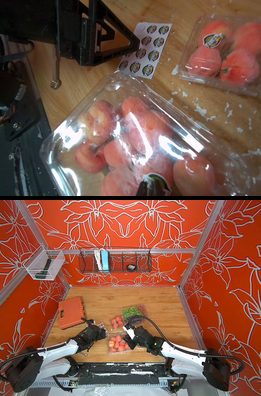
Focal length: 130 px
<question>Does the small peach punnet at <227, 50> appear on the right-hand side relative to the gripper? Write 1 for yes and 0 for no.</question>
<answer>1</answer>
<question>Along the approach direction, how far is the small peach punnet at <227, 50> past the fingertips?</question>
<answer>Roughly 11.8cm</answer>
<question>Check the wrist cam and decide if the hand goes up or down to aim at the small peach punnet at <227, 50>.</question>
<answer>Up</answer>
